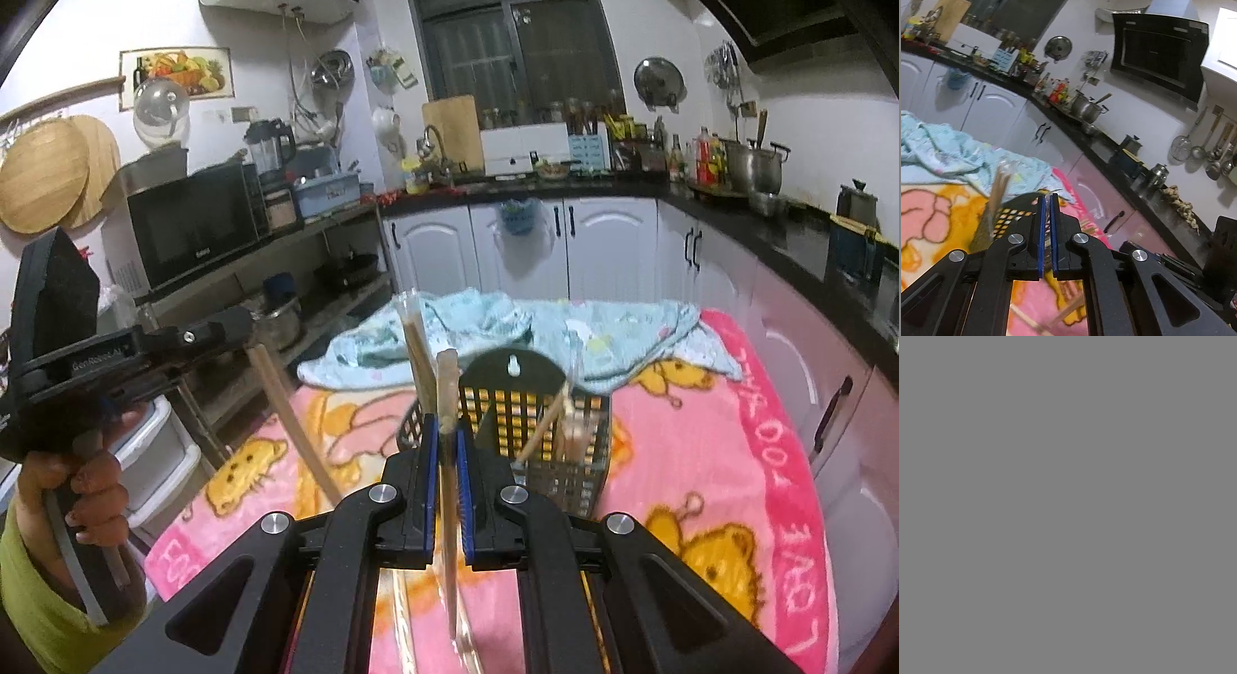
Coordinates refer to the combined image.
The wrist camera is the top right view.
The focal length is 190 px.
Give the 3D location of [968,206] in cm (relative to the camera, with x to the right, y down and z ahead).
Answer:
(-23.2, 9.5, 38.8)

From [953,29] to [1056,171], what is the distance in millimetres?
1640

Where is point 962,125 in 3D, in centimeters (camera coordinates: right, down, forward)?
(-84.1, -33.7, 129.6)

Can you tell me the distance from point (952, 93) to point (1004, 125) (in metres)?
0.525

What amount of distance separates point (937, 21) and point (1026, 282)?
193.2 centimetres

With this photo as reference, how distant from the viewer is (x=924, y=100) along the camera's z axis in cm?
100.3

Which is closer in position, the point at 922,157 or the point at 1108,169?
the point at 922,157

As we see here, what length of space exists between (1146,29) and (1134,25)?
11.6cm

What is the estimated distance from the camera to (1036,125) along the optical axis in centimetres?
128.7

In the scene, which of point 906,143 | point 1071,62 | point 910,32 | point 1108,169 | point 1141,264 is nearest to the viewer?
point 1141,264

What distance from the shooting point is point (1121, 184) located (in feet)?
2.350

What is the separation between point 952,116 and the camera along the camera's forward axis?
1.203 metres

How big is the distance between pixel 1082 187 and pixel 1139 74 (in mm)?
1033

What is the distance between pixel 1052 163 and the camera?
42.38 inches

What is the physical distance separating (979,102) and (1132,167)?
1162 millimetres

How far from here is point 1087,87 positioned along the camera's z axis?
5.909 ft

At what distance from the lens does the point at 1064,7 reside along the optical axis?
1.514m

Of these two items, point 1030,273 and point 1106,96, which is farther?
point 1106,96

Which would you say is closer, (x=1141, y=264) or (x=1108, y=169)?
(x=1141, y=264)

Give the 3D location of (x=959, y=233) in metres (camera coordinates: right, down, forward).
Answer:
(-0.215, 0.136, 0.316)

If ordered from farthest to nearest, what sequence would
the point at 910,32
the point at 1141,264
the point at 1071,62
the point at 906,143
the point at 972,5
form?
the point at 1071,62
the point at 972,5
the point at 910,32
the point at 906,143
the point at 1141,264

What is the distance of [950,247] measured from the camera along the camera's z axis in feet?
0.907

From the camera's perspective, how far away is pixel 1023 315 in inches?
9.82
